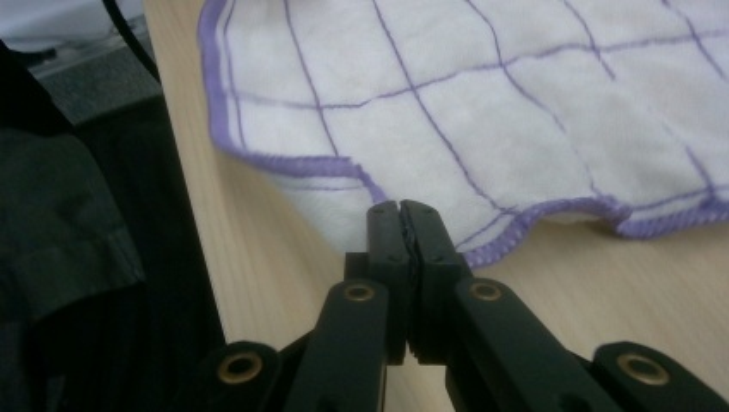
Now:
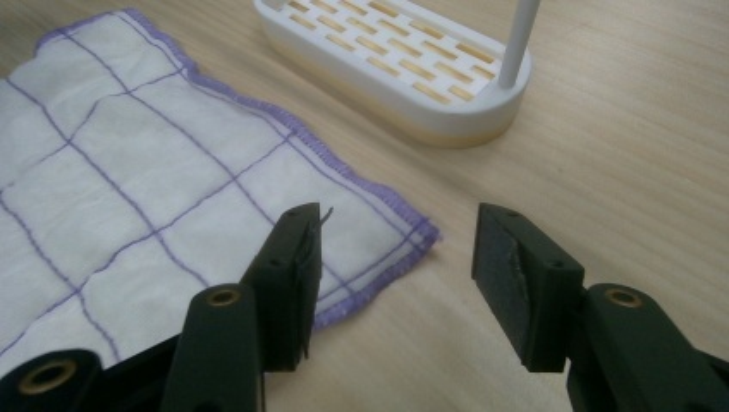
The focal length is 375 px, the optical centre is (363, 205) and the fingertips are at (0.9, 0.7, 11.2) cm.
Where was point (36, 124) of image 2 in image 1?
out of view
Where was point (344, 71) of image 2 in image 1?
out of view
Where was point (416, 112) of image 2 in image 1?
out of view
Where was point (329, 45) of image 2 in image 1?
out of view
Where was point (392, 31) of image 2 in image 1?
out of view
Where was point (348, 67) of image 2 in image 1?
out of view
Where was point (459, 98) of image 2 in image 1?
out of view
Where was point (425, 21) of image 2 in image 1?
out of view
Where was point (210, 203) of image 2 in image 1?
[661, 50]
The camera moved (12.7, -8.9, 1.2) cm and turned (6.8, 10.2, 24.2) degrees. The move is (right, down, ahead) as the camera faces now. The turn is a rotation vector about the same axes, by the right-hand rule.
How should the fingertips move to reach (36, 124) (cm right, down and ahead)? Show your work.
Same point in image 1: out of view, so can't triangulate
Estimated depth: about 21.7 cm
Right of the camera: about -19.1 cm
Down from the camera: about -4.8 cm
From the fingertips = (right, down, depth) - fingertips = (-19.1, -4.8, 21.7) - (0.9, 0.7, 11.2) = (-20.0, -5.5, 10.5) cm
If I closed now, would that point be between the fingertips? no
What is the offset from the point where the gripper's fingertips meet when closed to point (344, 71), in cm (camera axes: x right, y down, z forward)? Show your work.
Same point in image 1: out of view, so can't triangulate
Estimated depth: about 18.6 cm
Right of the camera = (x - centre x) * depth / focal length = (344 - 363) * 18.6 / 375 = -0.9 cm
Down from the camera = (y - centre y) * depth / focal length = (71 - 205) * 18.6 / 375 = -6.6 cm
From the fingertips = (right, down, depth) - fingertips = (-0.9, -6.6, 18.6) - (0.9, 0.7, 11.2) = (-1.8, -7.3, 7.4) cm
If I closed now, would that point be between the fingertips? no
